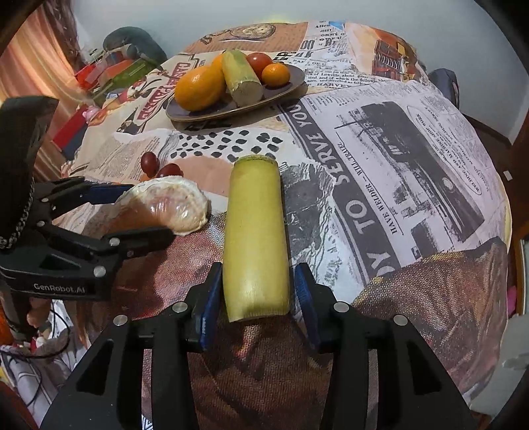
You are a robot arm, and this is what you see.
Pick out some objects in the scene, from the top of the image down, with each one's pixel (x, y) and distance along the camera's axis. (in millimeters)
- red tomato: [258, 61], 218 mm
- orange fruit: [277, 74], 209 mm
- green sugarcane piece: [243, 85], 176 mm
- orange fruit: [201, 87], 191 mm
- brown oval plate: [226, 107], 224 mm
- red grape: [149, 162], 188 mm
- red grape: [171, 169], 171 mm

